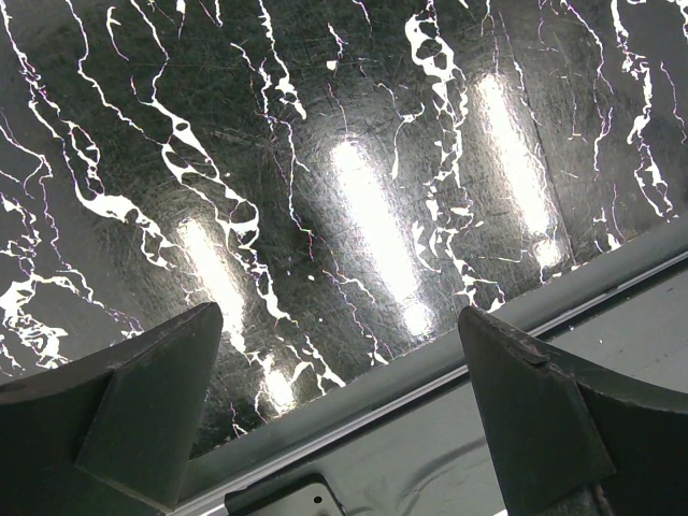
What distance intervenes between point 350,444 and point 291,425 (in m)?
0.046

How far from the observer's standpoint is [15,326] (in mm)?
254

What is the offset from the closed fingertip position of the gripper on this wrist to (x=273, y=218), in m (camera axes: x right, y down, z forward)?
(-0.044, -0.047, 0.117)

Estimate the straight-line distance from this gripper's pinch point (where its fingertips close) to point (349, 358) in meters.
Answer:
0.152

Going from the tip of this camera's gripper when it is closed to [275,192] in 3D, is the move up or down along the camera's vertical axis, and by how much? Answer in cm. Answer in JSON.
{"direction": "up", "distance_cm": 6.2}

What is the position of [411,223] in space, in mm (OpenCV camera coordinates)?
(44, -26, 280)

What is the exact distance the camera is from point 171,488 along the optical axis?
0.358 feet

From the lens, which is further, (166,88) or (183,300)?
(183,300)

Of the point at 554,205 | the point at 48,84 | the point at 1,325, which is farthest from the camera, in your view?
the point at 554,205

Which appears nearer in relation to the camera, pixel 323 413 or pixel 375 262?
pixel 375 262

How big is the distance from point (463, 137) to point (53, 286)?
0.274m

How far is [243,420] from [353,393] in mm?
79

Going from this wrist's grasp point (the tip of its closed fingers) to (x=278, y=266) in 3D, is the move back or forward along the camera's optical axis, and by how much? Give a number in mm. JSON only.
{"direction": "forward", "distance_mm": 123}

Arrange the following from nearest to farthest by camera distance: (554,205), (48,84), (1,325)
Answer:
1. (48,84)
2. (1,325)
3. (554,205)

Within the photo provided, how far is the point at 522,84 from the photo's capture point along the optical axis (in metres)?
0.273

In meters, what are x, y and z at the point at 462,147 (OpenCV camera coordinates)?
(0.077, -0.075, 0.276)

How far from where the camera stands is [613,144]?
0.292 meters

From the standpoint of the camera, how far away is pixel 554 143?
11.21 inches

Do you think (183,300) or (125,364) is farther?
(183,300)

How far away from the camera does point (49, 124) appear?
235 millimetres

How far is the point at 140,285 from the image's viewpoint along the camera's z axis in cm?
26.1

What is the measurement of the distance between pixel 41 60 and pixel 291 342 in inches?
8.60

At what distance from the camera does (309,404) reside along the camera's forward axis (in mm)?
298

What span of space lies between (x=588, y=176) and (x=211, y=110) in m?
0.258

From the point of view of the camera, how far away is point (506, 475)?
108mm

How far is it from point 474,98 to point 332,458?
271 mm

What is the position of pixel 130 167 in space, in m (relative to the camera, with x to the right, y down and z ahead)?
(-0.127, -0.056, 0.247)
